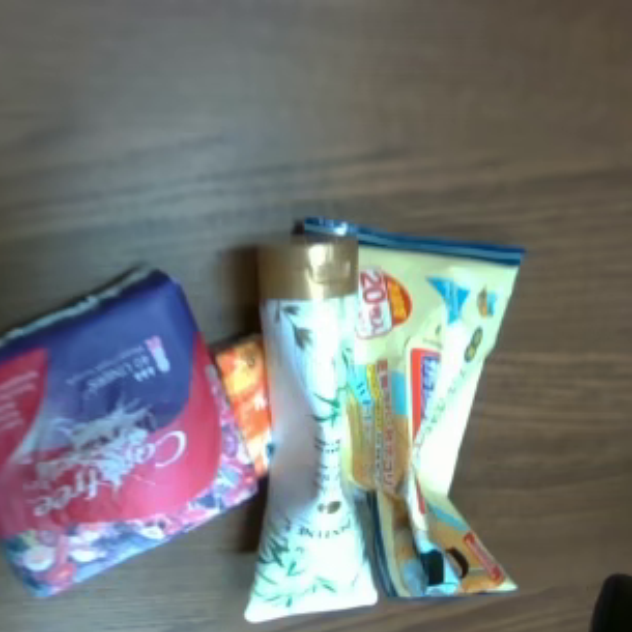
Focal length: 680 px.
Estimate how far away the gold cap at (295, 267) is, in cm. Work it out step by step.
Real span ≈ 4.5 cm
Endpoints: (260, 267), (357, 267)
Span in pixels = 357 - 260 = 97 px
Depth = focal length * real span / span in pixels = 680 * 4.5 / 97 = 31.5 cm
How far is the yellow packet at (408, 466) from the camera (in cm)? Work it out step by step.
Real span ≈ 19.3 cm
Endpoints: (405, 596), (414, 239)
Span in pixels = sqrt((414 - 405)^2 + (596 - 239)^2) = 357 px
Depth = focal length * real span / span in pixels = 680 * 19.3 / 357 = 36.8 cm
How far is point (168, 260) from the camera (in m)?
0.364
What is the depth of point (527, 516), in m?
0.448
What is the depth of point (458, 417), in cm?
39.8
